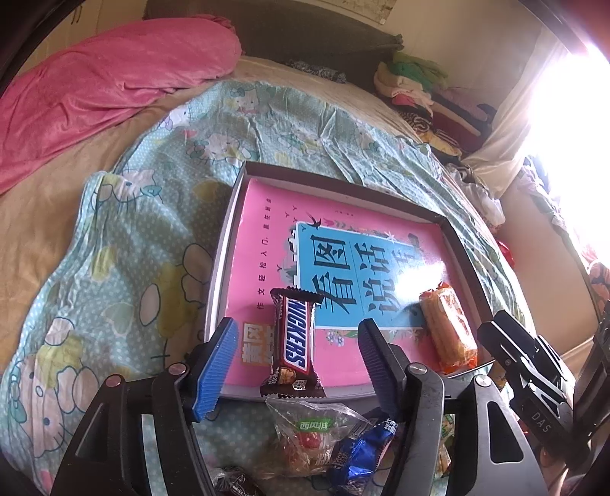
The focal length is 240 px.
Question: Please tell me the depth of point (469, 198) as seen from the camera. Reply in plain English.
Answer: Relative to the camera, point (469, 198) sits at a depth of 1123 millimeters.

Question: Please tell me the depth of point (134, 181) as seen from the camera. Reply in plain English.
Answer: Relative to the camera, point (134, 181) sits at a depth of 206 millimeters.

Question: Please tell me the depth of point (474, 303) as seen from the camera. Reply in plain English.
Answer: Relative to the camera, point (474, 303) sits at a depth of 241 millimeters.

Question: Please tell me the depth of the pink book at (259, 244) as seen from the camera. Reply in plain English.
Answer: Relative to the camera, the pink book at (259, 244) sits at a depth of 211 millimeters.

Question: Please tell me the depth of the bedsheet at (114, 248) as seen from the camera. Reply in plain English.
Answer: Relative to the camera, the bedsheet at (114, 248) sits at a depth of 162 millimeters.

